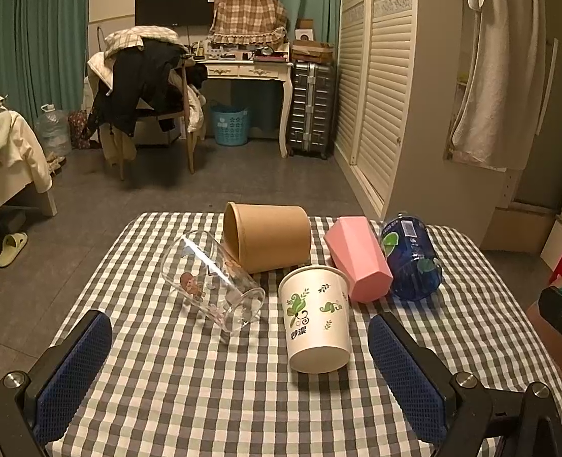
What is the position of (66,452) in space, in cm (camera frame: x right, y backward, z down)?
(-16.3, -15.6, 18.4)

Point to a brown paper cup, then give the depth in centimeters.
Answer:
(269, 235), 34.1 centimeters

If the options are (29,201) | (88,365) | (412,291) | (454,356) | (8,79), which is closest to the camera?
(88,365)

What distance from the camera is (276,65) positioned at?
1979 mm

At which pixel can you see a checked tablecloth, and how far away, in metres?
[251,410], 0.227 metres

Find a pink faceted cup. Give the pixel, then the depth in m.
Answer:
(358,257), 0.344 m

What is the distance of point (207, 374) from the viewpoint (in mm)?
254

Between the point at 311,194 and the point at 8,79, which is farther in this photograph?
the point at 8,79

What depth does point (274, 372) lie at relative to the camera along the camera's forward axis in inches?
10.41

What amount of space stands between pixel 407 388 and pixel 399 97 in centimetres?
141.8

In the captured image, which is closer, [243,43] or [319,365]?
[319,365]

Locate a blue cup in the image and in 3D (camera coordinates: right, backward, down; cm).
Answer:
(410, 257), at (14.8, -33.3, 3.3)

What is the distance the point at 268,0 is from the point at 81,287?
93.58 inches

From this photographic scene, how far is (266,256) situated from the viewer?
1.127 feet

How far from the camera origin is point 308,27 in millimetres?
2163

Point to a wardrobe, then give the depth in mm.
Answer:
(393, 81), 1303 mm

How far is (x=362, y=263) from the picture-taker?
338 mm

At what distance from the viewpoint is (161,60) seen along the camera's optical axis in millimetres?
1268

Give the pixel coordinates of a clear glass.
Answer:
(209, 280)

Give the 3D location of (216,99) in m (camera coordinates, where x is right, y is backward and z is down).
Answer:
(-0.533, -2.483, -1.107)

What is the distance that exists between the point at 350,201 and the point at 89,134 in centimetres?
164.6

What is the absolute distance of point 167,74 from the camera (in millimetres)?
1276

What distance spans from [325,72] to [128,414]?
2251 millimetres
